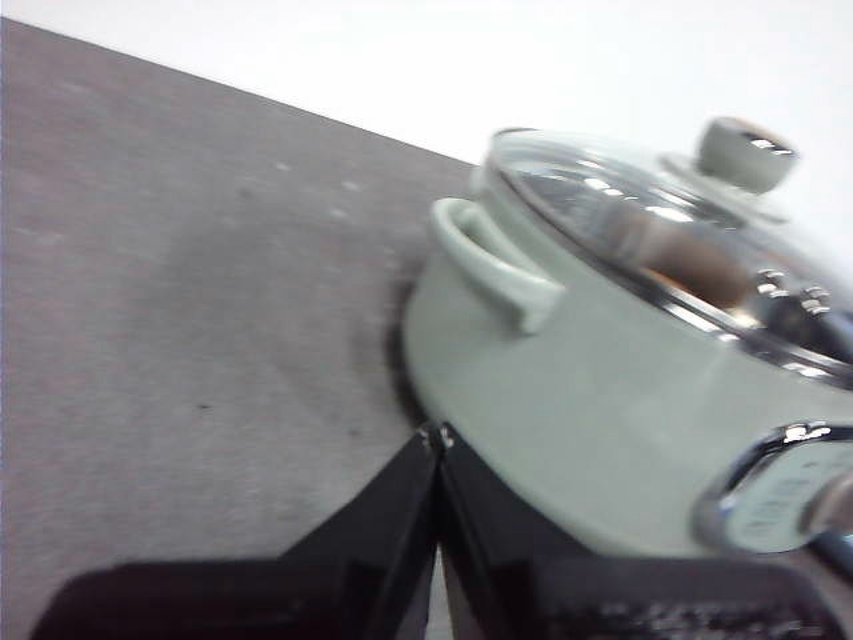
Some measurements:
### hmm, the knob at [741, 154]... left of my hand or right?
right

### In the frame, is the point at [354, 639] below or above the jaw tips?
below

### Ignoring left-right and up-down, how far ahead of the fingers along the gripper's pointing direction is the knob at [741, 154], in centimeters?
17.6 centimeters

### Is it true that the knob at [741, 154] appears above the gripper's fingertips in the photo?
yes

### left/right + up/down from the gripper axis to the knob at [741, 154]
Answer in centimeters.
14.1 centimeters to the right; 4.5 centimeters up

